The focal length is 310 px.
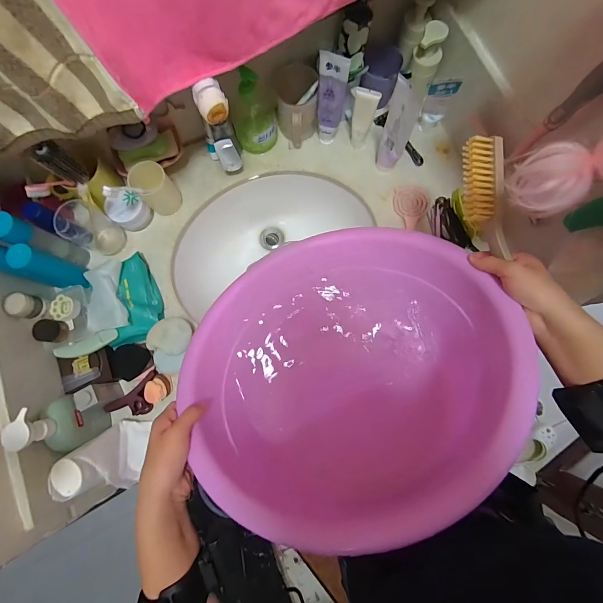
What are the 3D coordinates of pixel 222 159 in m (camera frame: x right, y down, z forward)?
(-0.155, -0.278, 0.615)

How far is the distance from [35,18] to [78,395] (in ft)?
1.604

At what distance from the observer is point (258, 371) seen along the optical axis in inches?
19.98

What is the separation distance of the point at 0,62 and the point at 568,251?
0.744 meters

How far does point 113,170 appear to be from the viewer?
61.7 centimetres

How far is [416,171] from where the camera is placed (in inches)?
26.09

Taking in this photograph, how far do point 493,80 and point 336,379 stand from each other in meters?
0.567

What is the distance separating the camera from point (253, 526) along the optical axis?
0.941 feet

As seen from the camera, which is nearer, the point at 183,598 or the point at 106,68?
the point at 183,598

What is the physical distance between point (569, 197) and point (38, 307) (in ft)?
2.321

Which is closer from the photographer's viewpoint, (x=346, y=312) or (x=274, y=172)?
(x=346, y=312)

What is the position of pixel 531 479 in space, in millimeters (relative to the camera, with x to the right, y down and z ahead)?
(902, 698, 1234)

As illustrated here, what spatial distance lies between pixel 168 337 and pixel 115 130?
14.97 inches

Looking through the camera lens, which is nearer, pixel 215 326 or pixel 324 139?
pixel 215 326

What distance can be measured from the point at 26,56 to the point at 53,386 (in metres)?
0.465

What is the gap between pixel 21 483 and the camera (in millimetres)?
429

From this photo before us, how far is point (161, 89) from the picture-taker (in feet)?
1.360

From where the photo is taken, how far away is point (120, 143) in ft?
1.891

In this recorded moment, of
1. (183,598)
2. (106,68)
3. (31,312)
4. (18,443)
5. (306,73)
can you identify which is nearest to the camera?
(183,598)

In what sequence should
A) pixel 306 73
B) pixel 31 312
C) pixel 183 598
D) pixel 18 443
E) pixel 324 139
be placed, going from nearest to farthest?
1. pixel 183 598
2. pixel 18 443
3. pixel 31 312
4. pixel 306 73
5. pixel 324 139

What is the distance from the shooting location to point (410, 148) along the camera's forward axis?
2.128 ft

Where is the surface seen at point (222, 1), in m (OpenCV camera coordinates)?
(-0.087, -0.328, 0.344)

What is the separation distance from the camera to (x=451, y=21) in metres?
0.546
